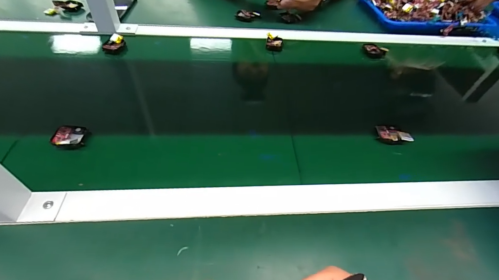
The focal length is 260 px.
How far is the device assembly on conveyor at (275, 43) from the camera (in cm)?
59.8
